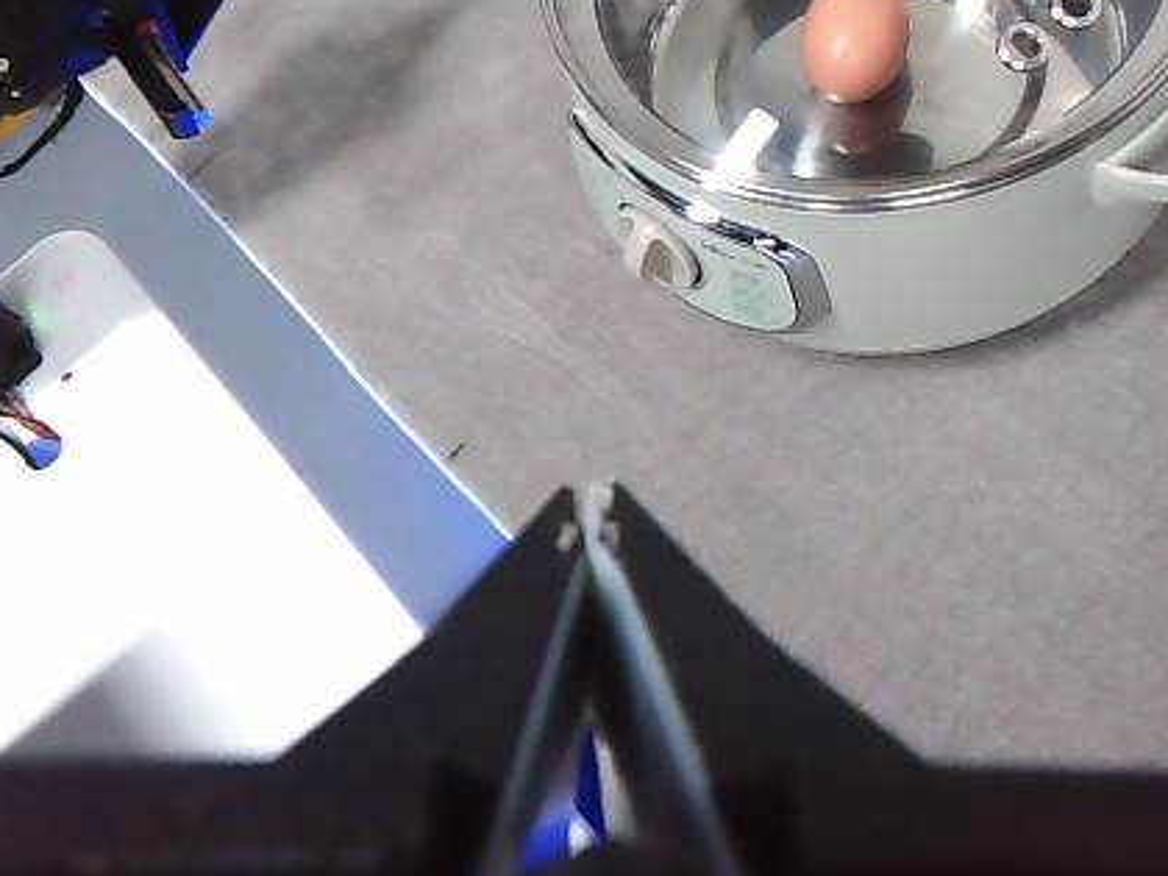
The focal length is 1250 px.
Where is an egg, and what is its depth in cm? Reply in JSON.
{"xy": [857, 18], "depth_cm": 48.2}
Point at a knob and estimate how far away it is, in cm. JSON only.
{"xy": [654, 254], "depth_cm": 45.7}
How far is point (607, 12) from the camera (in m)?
0.494
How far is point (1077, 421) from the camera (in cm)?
48.6
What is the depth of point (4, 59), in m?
0.461
